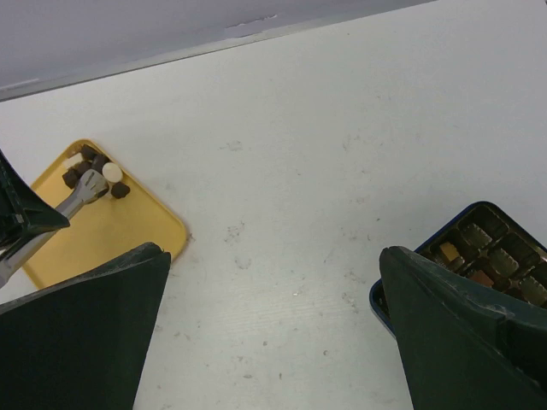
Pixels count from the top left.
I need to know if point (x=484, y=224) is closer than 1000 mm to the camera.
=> yes
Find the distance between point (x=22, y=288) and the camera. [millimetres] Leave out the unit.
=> 589
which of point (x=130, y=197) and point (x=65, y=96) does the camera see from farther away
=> point (x=65, y=96)
